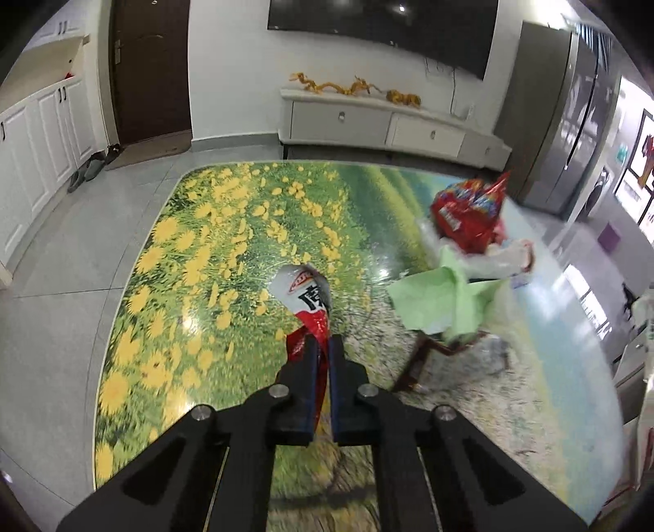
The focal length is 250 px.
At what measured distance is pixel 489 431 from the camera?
129 mm

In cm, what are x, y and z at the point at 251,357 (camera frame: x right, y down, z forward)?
(-4.9, 5.5, 15.9)

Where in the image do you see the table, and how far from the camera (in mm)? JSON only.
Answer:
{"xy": [196, 253], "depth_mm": 214}

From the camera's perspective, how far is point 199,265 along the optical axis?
20.5 centimetres

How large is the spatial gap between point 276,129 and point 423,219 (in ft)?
5.240

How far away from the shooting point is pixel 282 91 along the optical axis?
112.8 cm

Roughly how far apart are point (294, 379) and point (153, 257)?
204 mm

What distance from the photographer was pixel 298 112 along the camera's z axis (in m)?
1.140

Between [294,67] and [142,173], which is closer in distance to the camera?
[294,67]

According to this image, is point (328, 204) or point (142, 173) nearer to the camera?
point (328, 204)

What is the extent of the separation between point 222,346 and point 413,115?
1.615 metres

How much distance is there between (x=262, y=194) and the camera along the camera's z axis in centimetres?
28.3

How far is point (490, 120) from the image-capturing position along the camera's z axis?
1.528m

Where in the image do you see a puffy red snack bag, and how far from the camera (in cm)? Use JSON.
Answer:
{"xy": [468, 219], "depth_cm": 19.9}

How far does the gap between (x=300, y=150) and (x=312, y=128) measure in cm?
23.3

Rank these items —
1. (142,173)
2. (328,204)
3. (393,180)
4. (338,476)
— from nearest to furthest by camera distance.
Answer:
1. (338,476)
2. (328,204)
3. (393,180)
4. (142,173)

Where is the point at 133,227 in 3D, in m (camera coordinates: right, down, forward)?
(-0.873, -0.221, 0.901)

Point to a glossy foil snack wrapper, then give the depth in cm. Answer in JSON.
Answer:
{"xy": [304, 296], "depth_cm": 14.6}

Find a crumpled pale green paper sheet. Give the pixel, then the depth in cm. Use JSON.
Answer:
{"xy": [433, 298], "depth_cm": 19.4}

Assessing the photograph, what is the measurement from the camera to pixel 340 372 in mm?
87

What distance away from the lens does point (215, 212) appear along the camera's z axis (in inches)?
10.05
